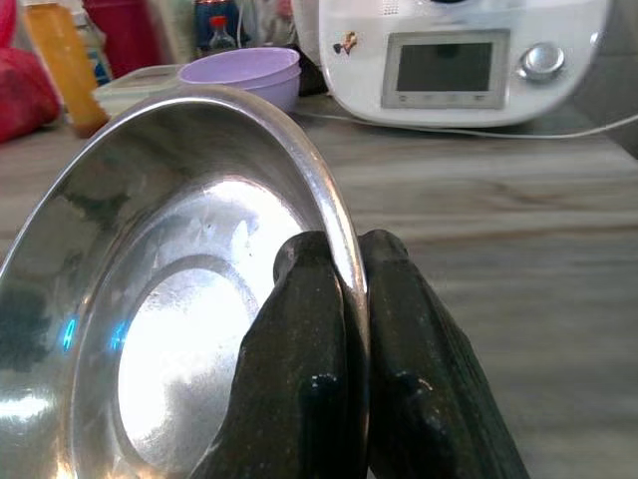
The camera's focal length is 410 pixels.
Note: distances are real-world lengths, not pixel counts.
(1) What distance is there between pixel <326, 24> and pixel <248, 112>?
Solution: Looks like 15.0 in.
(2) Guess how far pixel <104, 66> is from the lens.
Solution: That's 24.5 in.
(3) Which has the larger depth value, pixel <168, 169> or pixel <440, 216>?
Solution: Pixel <440, 216>, by depth.
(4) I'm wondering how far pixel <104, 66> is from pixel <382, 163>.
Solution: Around 20.3 in.
